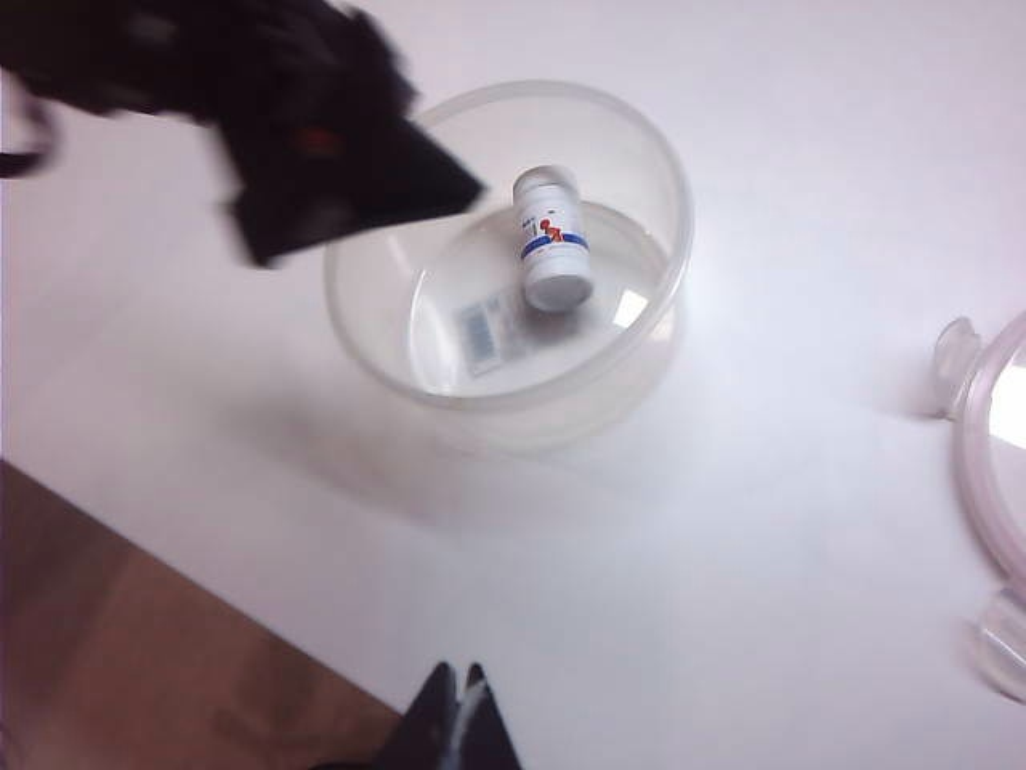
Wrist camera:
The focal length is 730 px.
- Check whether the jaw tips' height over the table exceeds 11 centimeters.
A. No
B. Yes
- B. Yes
